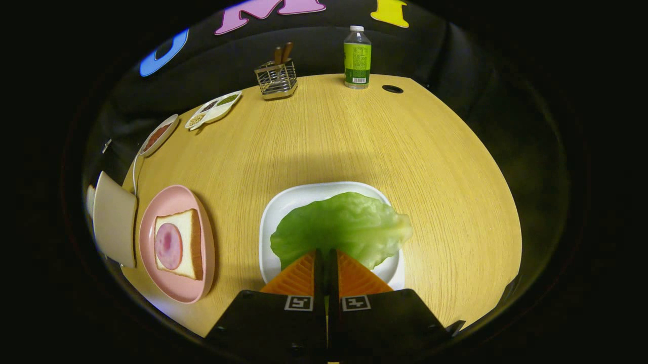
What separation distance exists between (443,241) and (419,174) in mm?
104

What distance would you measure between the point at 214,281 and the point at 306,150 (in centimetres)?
24.0

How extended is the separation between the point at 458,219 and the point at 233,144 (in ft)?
1.221

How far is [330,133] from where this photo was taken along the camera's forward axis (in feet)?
0.802

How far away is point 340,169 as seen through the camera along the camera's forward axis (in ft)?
0.680

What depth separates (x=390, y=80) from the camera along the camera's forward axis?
0.379 meters

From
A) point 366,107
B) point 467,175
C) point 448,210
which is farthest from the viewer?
point 366,107

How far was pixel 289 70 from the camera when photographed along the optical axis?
304 mm

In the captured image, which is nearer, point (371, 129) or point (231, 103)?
point (371, 129)

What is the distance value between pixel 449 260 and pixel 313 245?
156 millimetres

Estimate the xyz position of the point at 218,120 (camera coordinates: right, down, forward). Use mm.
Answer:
(-272, -194, 310)

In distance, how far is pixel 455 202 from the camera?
0.563 ft

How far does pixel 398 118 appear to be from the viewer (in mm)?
263

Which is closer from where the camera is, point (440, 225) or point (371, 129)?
point (440, 225)

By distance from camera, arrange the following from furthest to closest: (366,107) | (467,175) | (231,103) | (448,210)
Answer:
(231,103), (366,107), (467,175), (448,210)

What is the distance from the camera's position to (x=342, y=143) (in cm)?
23.1

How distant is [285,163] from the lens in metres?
0.218

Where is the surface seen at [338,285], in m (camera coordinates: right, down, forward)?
(0.006, 0.068, 0.086)

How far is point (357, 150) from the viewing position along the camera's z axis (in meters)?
0.223

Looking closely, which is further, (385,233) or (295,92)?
(295,92)

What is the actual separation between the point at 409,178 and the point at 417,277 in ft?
0.452

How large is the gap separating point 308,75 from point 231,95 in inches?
10.75

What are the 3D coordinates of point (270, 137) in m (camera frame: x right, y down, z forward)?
(-0.096, -0.098, 0.251)
